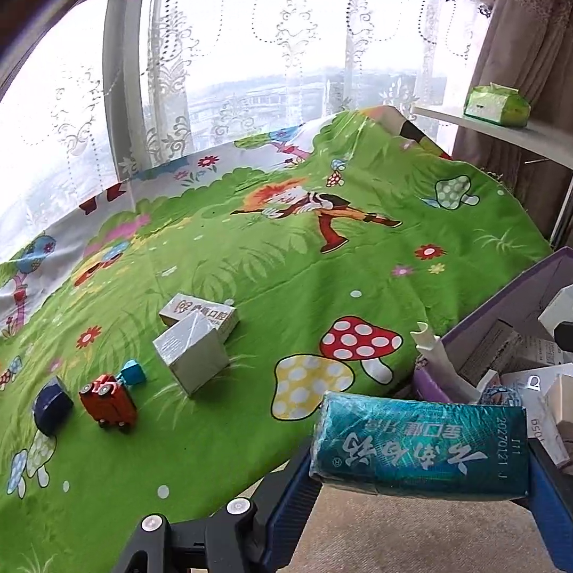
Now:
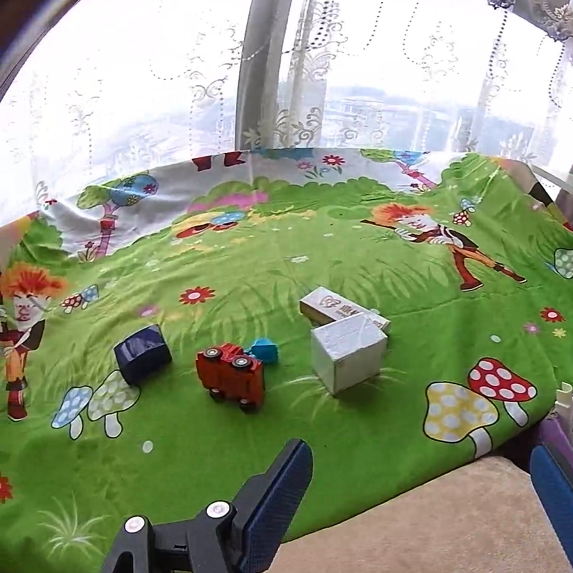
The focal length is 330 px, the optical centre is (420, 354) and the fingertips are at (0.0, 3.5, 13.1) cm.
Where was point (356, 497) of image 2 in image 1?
[213, 494]
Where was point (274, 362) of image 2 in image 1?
[144, 380]
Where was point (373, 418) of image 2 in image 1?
[225, 411]
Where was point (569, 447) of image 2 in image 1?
[443, 396]
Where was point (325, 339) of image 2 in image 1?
[162, 346]
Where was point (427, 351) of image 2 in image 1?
[279, 327]
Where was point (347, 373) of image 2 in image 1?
[187, 373]
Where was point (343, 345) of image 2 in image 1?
[176, 347]
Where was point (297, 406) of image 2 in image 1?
[162, 416]
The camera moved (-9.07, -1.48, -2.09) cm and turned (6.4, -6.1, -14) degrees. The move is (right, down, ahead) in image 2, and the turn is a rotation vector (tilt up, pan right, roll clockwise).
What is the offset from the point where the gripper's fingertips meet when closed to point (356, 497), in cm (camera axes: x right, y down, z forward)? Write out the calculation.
In image 1: (213, 494)
Lens distortion: too large to triangulate
Estimated depth ≈ 18.7 cm
Right of the camera ≈ -3.9 cm
Down from the camera ≈ 8.8 cm
Offset = (right, down, depth) - fingertips = (-3.9, 8.8, 18.7) - (0.0, 3.5, 13.1) = (-3.9, 5.3, 5.6) cm
Would the fingertips close on that exact spot? no
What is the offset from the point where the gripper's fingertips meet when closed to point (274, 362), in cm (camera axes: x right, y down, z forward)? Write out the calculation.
In image 1: (144, 380)
Lens distortion: too large to triangulate
Estimated depth ≈ 24.3 cm
Right of the camera ≈ -11.5 cm
Down from the camera ≈ 0.7 cm
Offset = (right, down, depth) - fingertips = (-11.5, 0.7, 24.3) - (0.0, 3.5, 13.1) = (-11.5, -2.8, 11.2) cm
Would the fingertips close on that exact spot? no
